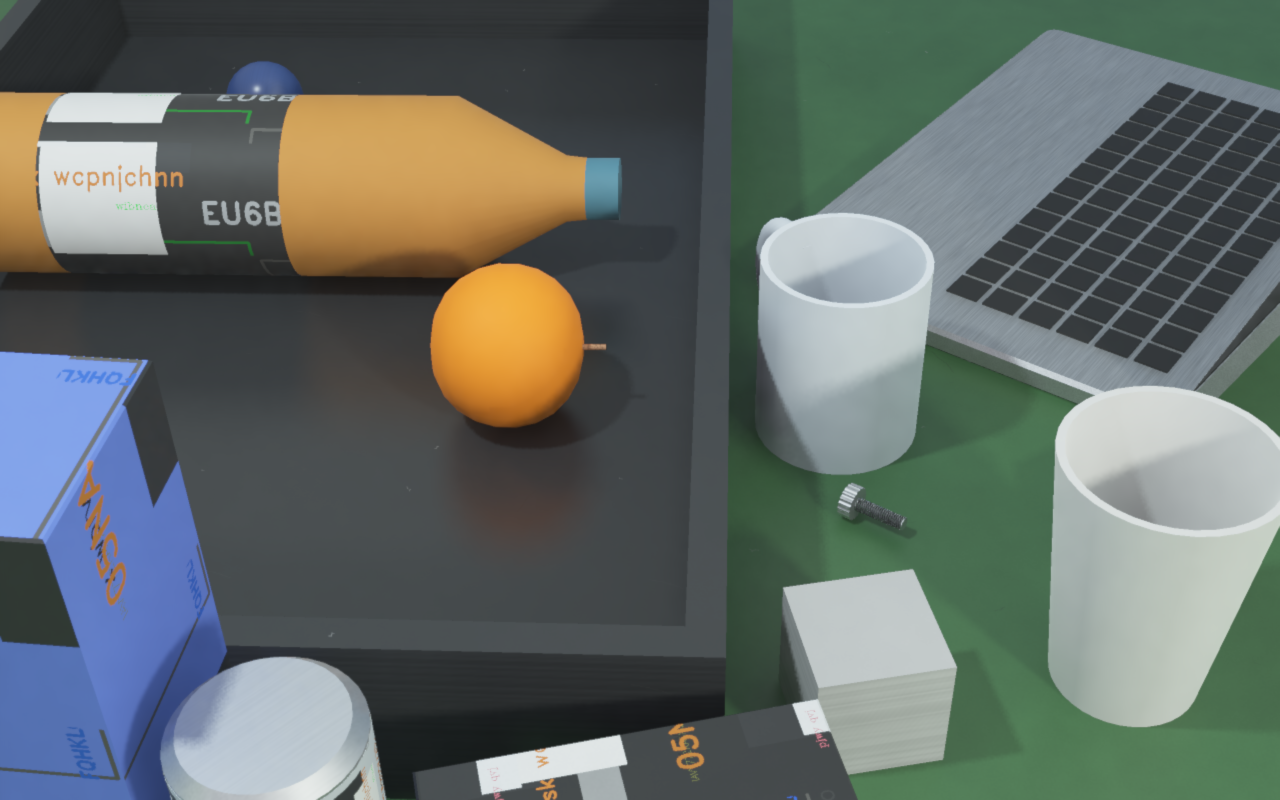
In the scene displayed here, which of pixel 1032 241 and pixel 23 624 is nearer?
pixel 23 624

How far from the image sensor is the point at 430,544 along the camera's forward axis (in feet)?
2.14

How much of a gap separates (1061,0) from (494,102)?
1.265ft

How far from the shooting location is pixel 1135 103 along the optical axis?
915 millimetres

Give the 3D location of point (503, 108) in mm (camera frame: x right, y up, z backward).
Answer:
(-80, 171, -943)

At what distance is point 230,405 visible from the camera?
726mm

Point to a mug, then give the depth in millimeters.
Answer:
(840,352), 646 millimeters

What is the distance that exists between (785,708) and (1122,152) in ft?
1.61

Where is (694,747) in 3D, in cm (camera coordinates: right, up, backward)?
(1.6, -10.4, -48.2)

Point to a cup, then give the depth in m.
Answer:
(1143,576), 0.520 m

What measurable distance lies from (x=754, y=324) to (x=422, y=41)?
1.189 feet

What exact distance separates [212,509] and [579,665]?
23.0 centimetres

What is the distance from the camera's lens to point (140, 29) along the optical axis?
3.361 feet

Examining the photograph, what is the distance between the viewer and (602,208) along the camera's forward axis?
2.536 feet

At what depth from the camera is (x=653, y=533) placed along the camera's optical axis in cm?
65.4

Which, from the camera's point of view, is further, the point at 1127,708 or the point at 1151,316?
the point at 1151,316

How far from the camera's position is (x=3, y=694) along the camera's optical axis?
404 mm

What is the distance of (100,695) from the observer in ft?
1.32

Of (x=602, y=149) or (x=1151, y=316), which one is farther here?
(x=602, y=149)
